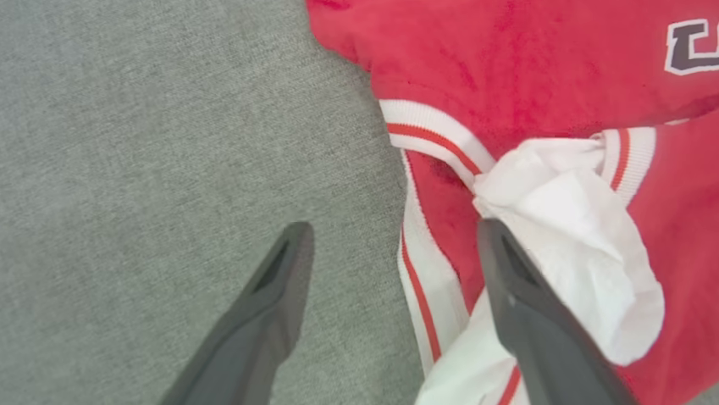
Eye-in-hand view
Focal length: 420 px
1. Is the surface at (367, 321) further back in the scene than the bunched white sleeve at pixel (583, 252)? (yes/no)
Yes.
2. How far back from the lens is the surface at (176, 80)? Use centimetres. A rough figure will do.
18 centimetres.
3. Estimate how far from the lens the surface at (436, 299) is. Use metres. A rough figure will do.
0.16 metres.
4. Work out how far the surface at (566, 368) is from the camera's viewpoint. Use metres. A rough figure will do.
0.06 metres.
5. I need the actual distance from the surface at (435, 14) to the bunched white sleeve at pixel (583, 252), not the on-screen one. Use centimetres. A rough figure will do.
10 centimetres.
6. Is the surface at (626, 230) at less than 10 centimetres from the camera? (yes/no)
No.
